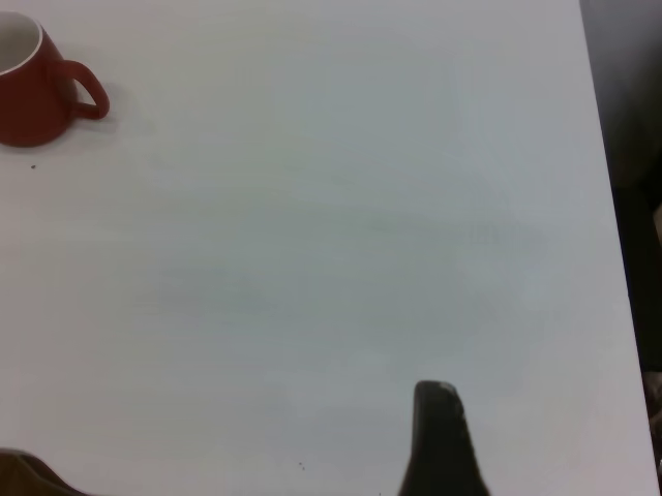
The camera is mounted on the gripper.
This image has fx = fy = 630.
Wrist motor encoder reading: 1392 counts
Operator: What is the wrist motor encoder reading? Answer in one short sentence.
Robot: The wrist motor encoder reads 1392 counts.
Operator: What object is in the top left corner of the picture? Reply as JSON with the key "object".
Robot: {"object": "mug"}
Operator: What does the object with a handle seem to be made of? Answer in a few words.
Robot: Glazed ceramic, it seems.
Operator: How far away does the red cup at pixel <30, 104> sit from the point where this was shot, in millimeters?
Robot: 533 mm
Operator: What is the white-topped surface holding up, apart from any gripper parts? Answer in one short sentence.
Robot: A red mug is on the white surface.
